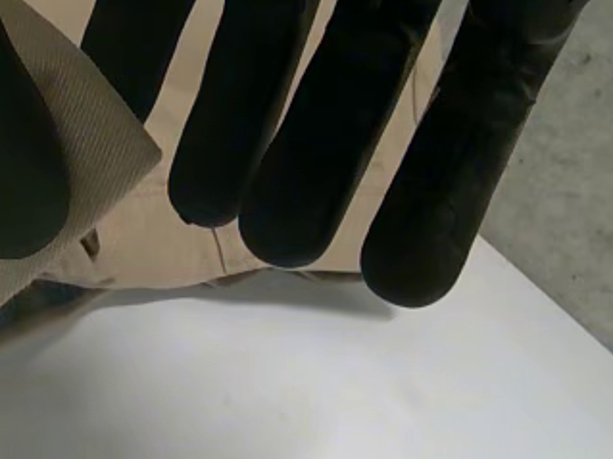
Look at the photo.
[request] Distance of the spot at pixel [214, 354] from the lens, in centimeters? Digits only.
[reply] 26.6
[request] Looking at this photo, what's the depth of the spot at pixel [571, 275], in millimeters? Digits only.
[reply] 649
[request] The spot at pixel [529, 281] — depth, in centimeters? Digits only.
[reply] 64.8
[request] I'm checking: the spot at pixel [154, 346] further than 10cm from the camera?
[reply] Yes
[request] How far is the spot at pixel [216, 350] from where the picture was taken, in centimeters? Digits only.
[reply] 26.9
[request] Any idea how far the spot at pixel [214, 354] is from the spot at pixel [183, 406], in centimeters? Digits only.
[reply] 3.6
